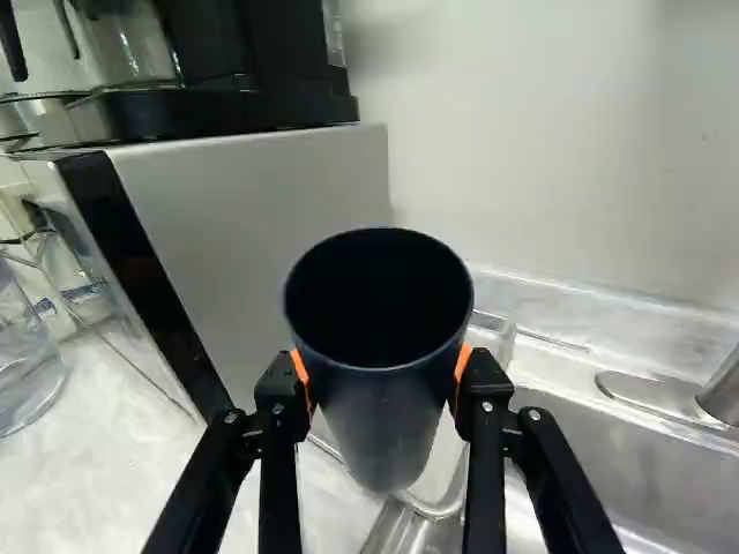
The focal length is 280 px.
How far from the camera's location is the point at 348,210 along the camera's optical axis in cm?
37.4

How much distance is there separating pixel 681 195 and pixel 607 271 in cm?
12.5

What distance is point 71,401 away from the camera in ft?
1.293

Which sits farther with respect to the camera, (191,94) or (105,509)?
(105,509)

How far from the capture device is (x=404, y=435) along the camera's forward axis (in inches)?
4.89

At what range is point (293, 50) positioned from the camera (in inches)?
11.11

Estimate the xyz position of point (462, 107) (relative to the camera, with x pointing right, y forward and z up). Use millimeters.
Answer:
(122, 404, 271)

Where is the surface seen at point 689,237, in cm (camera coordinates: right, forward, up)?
(39.9, 34.1, 6.8)

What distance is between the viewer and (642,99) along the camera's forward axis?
0.306 m

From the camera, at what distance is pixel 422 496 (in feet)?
0.859

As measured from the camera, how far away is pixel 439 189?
0.481 meters

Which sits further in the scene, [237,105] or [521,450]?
[237,105]

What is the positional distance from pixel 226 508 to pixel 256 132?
0.296 meters

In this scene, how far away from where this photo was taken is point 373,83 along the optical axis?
1.475ft

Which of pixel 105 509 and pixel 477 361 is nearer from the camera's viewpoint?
pixel 477 361

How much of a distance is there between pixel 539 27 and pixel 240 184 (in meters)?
0.398

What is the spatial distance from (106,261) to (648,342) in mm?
619
